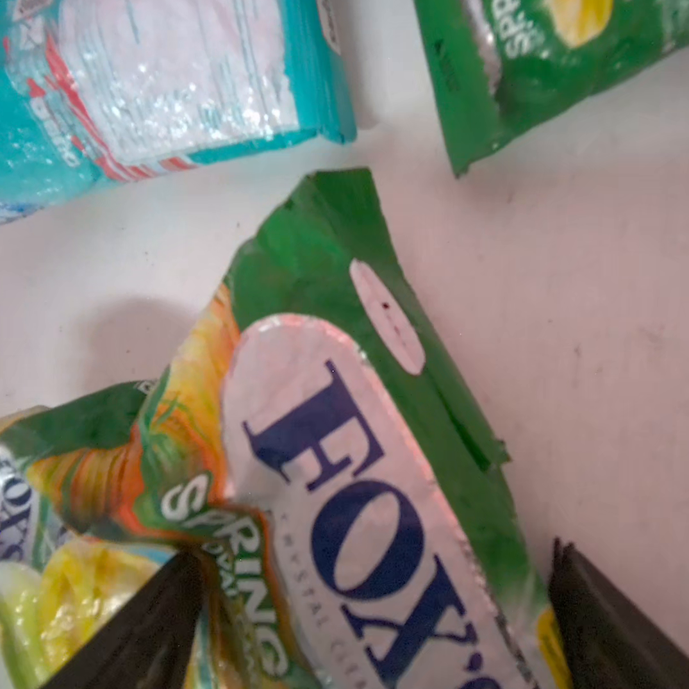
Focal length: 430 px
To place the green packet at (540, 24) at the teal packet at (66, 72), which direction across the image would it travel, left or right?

left

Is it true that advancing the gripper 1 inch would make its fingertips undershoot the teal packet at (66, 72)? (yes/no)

yes

